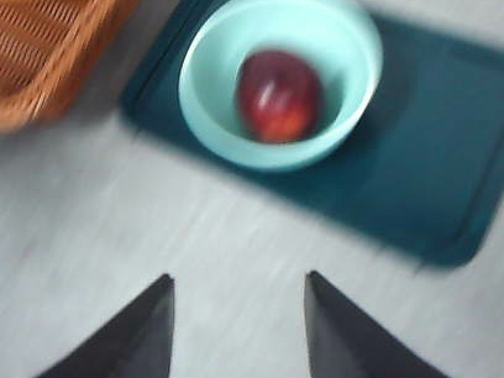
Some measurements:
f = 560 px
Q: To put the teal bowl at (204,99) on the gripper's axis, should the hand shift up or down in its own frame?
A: It's down.
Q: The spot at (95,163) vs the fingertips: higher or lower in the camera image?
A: In the camera image, the spot at (95,163) appears higher than the fingertips.
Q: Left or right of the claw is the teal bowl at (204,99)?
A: Looks like left.
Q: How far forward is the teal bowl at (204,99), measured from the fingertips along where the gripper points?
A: Estimated 24.1cm.
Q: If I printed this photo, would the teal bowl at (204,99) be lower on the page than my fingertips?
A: No.
